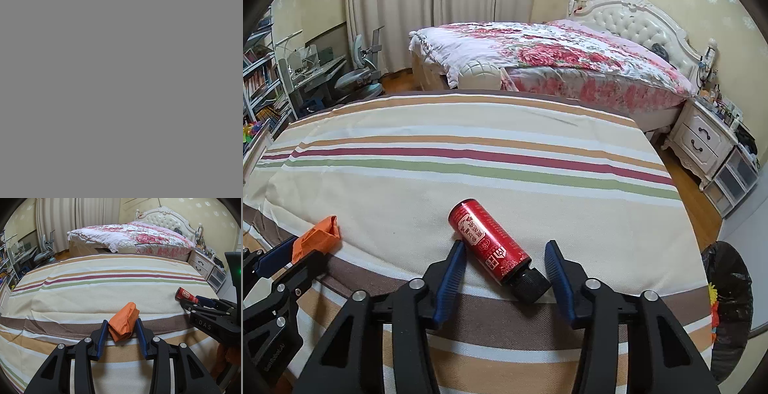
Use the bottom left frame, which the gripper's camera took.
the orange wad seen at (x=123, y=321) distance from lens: 11.2 centimetres
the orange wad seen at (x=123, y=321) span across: 3.2 centimetres
